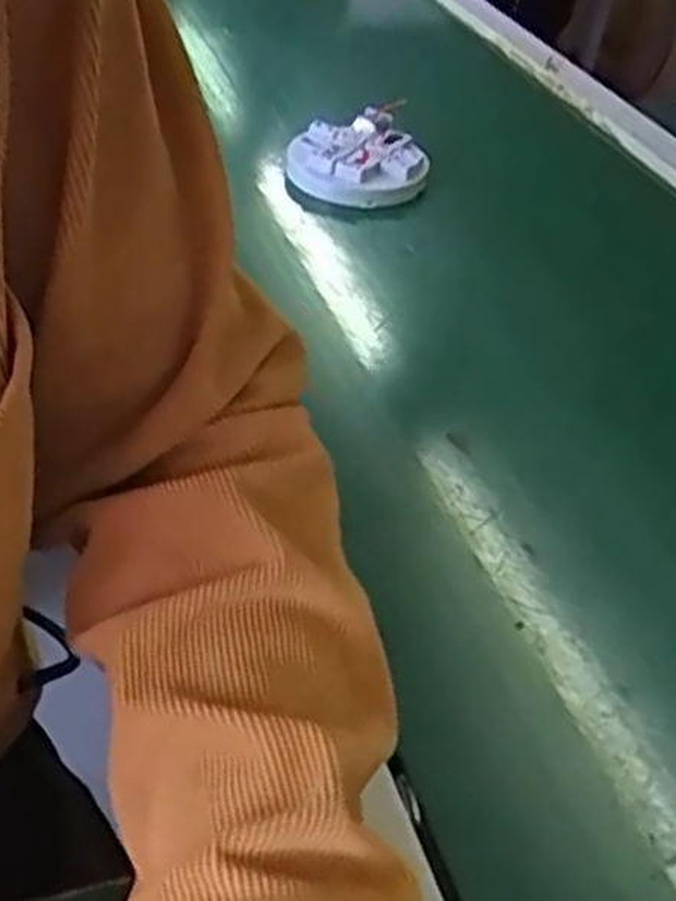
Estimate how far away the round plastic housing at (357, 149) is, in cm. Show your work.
Endpoints: (283, 162), (430, 163)
Physical size ≈ 10.7 cm
Apparent size = √((430 - 283)² + (163 - 162)²) = 147 px
Focal length ≈ 970 px
Distance = focal length × physical size / apparent size = 970 × 10.7 / 147 = 70.6 cm
